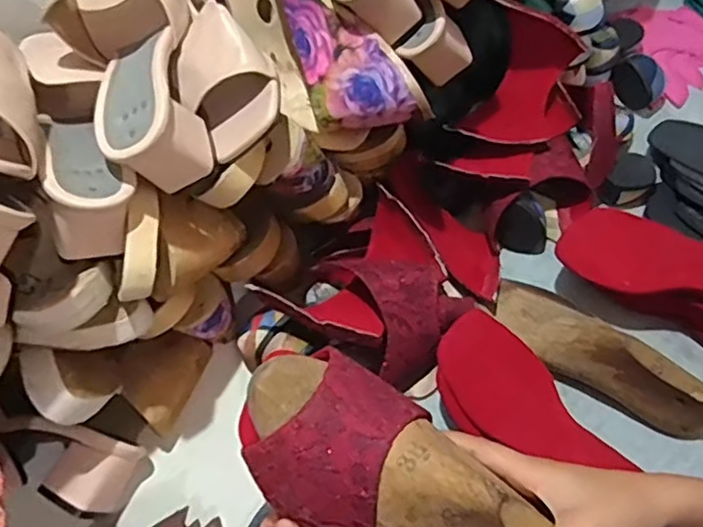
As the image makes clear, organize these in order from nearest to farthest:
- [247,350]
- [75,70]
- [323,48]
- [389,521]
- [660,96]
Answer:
[389,521] < [75,70] < [323,48] < [247,350] < [660,96]

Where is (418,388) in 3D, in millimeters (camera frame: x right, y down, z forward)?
(65, 119, 595)

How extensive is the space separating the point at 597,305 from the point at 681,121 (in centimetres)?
26.2

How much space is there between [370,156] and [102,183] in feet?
0.818

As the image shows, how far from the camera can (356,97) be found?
1.750 feet

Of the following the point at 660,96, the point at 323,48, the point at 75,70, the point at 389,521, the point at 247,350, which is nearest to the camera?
the point at 389,521

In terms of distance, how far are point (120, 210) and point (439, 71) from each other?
0.959 ft

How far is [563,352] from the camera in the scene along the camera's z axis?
1.839 feet

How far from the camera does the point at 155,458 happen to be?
607 millimetres

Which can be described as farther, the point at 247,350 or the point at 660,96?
the point at 660,96

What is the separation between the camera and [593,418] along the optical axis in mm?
570

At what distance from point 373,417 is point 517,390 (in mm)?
225

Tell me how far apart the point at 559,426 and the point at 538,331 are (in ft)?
0.328

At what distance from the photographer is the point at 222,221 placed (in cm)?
55.4

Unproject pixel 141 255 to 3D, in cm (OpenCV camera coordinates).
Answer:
(-14.3, -0.6, 46.2)

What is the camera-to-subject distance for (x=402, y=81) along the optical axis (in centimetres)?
51.7

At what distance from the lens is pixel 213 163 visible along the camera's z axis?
0.481 metres

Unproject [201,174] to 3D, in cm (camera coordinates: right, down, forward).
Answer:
(-10.7, -6.4, 47.6)

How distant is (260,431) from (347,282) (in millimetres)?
277

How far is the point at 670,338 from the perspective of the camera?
23.08 inches

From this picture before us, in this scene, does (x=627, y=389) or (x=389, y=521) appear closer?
(x=389, y=521)

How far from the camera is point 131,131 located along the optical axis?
44.5 cm
